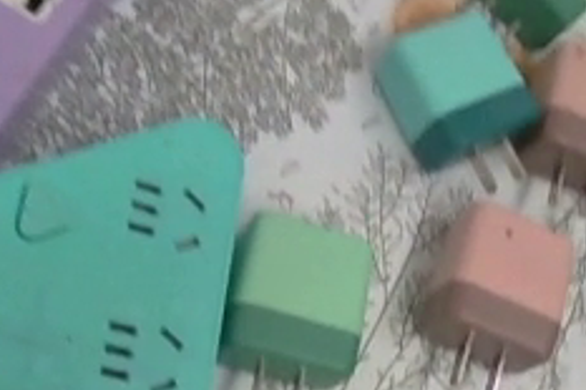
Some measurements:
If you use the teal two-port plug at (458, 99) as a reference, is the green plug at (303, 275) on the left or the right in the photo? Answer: left
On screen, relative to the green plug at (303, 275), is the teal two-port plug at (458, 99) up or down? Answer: up
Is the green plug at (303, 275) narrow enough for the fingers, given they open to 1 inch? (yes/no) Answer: no
